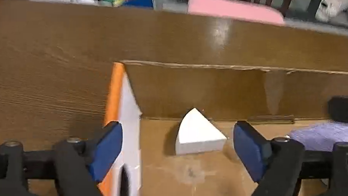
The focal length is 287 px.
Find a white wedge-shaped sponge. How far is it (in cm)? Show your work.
Pixel: (199, 135)
Edge pixels: (197, 109), (201, 152)
Size in pixels = √((201 - 197)² + (152 - 109)²) = 43 px
Actual size ≈ 4.0 cm
Distance = focal length · actual size / size in pixels = 287 · 4.0 / 43 = 26.7 cm
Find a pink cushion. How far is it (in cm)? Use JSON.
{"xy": [234, 8], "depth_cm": 103.4}
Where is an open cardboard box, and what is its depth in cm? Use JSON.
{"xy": [257, 92], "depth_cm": 26.8}
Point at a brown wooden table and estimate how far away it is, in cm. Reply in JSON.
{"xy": [8, 61], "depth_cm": 30.0}
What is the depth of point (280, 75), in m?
0.26
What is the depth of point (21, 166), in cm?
7.5
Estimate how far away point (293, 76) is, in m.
0.26
